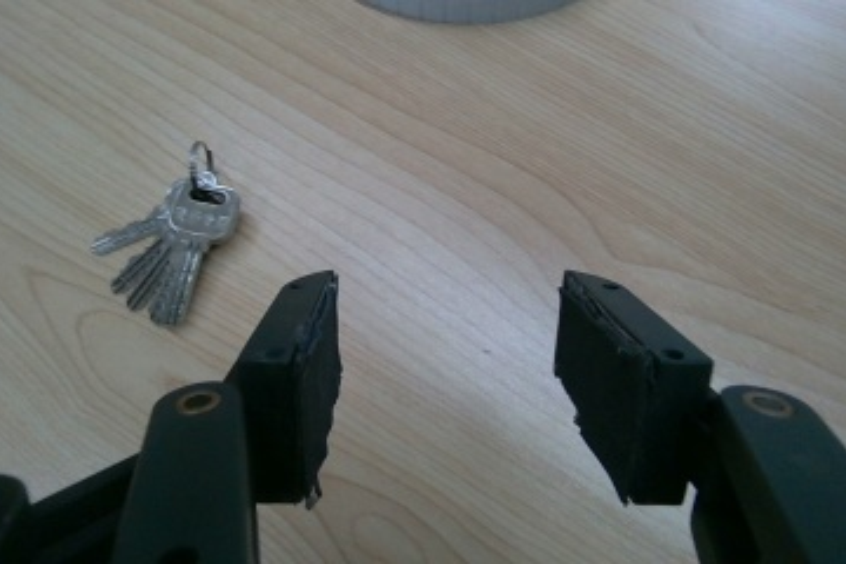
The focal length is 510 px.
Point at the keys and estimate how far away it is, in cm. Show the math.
Position in the image: (170, 240)
Opposite edges: (126, 292), (231, 190)
Size in pixels = √((231 - 126)² + (292 - 190)²) = 146 px
True size ≈ 5.2 cm
Distance from the camera = focal length × true size / size in pixels = 510 × 5.2 / 146 = 18.2 cm
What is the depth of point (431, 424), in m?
0.164
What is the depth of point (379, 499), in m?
0.157
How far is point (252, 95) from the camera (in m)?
0.208
